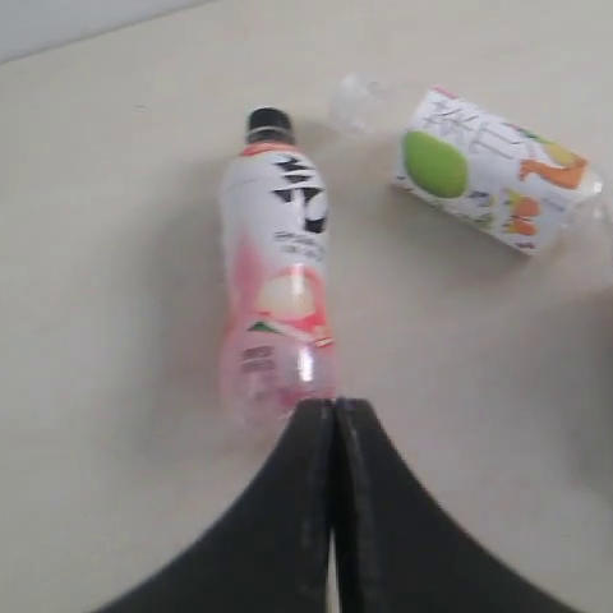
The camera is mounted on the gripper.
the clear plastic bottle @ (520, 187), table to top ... 6.2 centimetres
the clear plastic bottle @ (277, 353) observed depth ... 31.9 centimetres
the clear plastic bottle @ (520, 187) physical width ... 6.7 centimetres
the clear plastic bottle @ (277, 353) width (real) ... 5.5 centimetres
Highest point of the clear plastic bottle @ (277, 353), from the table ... 6.6 centimetres
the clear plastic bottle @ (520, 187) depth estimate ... 38.6 centimetres
